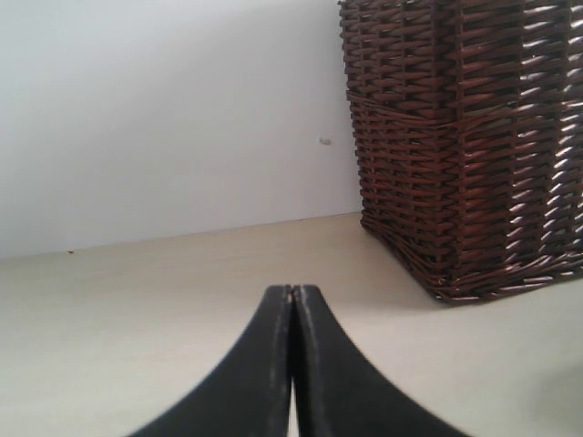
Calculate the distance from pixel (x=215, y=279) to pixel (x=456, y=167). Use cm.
32.3cm
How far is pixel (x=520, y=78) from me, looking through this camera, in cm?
37.8cm
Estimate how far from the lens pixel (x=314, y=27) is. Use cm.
61.8cm
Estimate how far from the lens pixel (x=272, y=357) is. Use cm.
8.1cm
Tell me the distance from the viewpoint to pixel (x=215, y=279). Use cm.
57.3cm
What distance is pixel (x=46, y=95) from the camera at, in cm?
61.4cm
